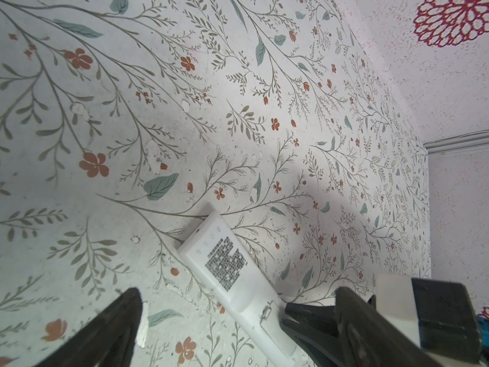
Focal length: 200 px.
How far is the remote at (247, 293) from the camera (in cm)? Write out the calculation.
Physical span ≈ 5.0 cm
Edge pixels: (226, 310), (267, 279)
Apparent span = √((267 − 226)² + (310 − 279)²) = 51 px
Depth = focal length × physical span ÷ apparent span = 200 × 5.0 ÷ 51 = 19.6 cm
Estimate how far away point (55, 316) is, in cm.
13.4
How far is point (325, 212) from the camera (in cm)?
32.4
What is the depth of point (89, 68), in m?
0.158
